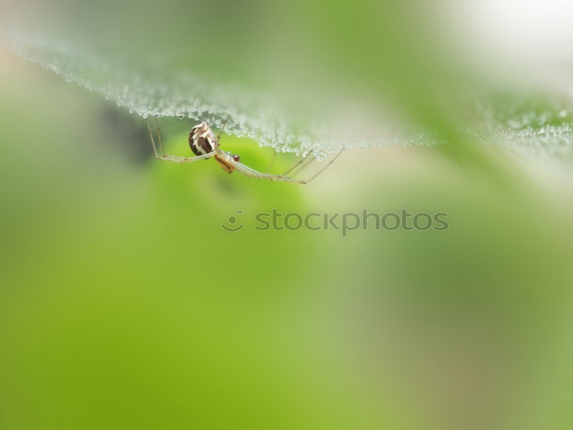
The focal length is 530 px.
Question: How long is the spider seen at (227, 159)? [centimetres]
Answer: 1.7 centimetres

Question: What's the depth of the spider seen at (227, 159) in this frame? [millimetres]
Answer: 53 millimetres

